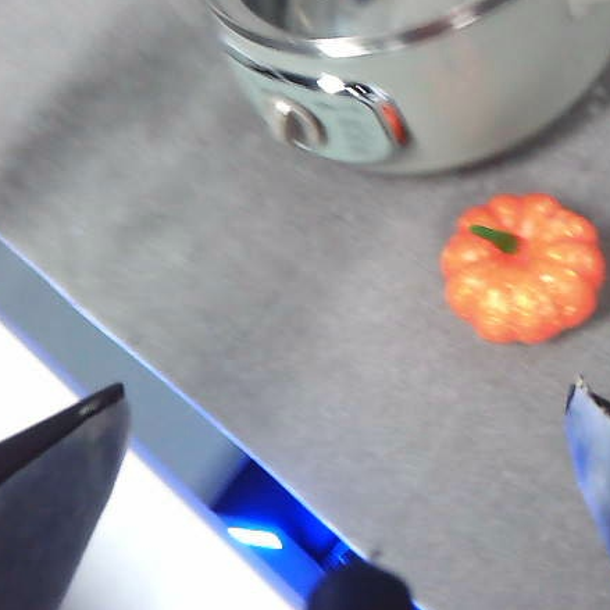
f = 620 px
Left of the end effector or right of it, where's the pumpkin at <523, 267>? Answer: right
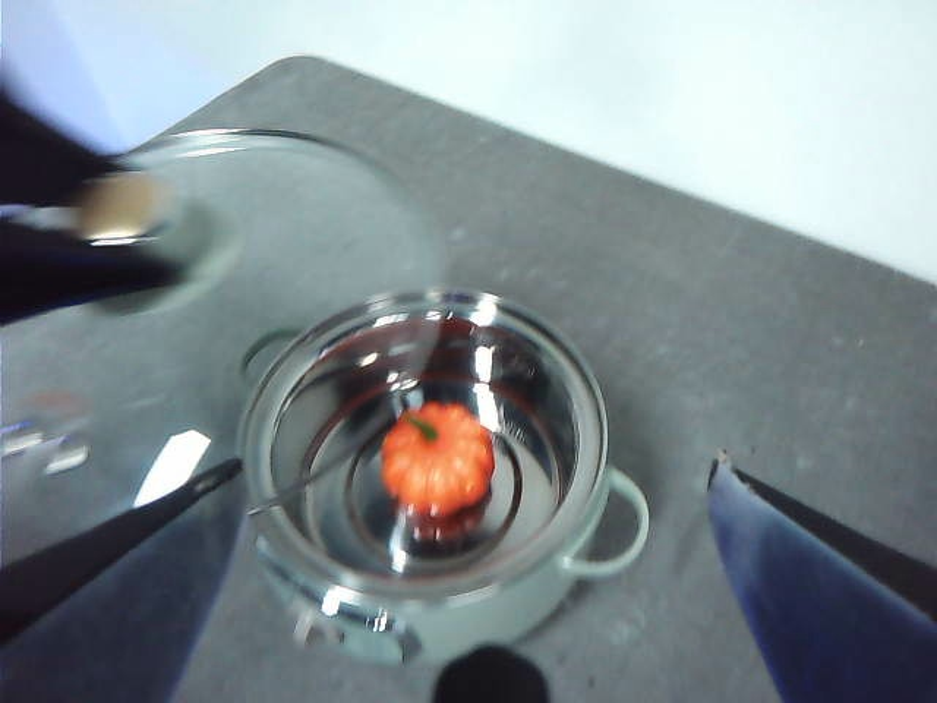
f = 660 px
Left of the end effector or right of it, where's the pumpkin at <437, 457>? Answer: left
